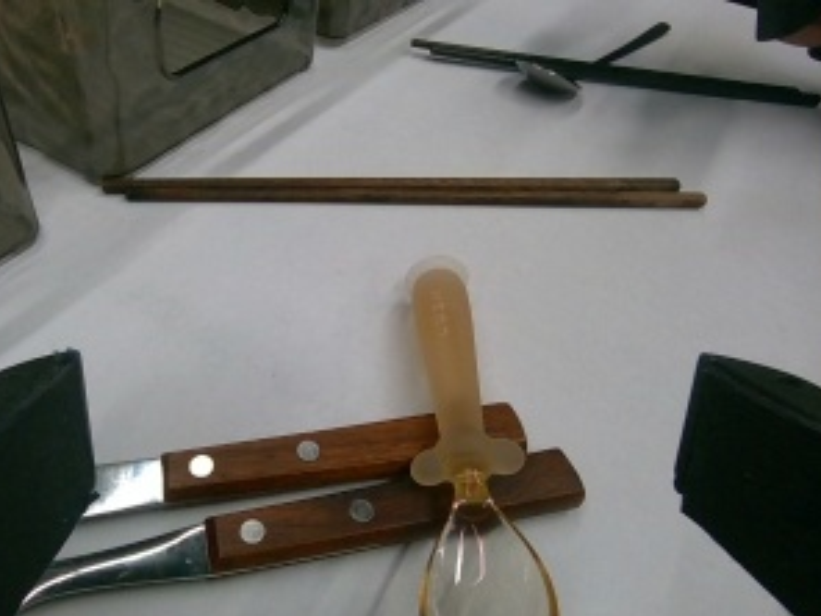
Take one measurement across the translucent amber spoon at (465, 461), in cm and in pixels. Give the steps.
True span ~ 2.6 cm
Endpoints: (414, 464), (522, 458)
Apparent span = sqrt((522 - 414)**2 + (464 - 458)**2) = 108 px
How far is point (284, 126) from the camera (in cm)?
27.7
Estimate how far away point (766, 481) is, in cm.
7.1
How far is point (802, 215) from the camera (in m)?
0.279
